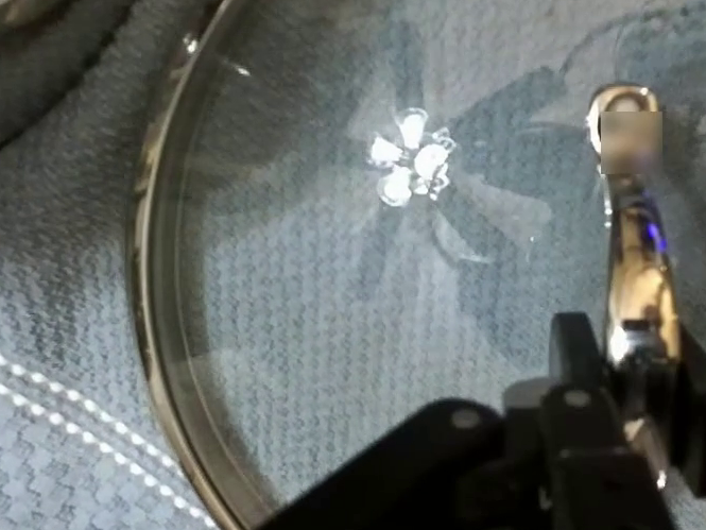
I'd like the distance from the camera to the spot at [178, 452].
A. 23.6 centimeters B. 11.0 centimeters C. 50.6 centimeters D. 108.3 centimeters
A
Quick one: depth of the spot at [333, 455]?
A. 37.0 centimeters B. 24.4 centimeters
B
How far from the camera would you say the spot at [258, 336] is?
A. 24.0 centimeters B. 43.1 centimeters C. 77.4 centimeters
A
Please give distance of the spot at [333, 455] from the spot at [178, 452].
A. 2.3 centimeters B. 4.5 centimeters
B
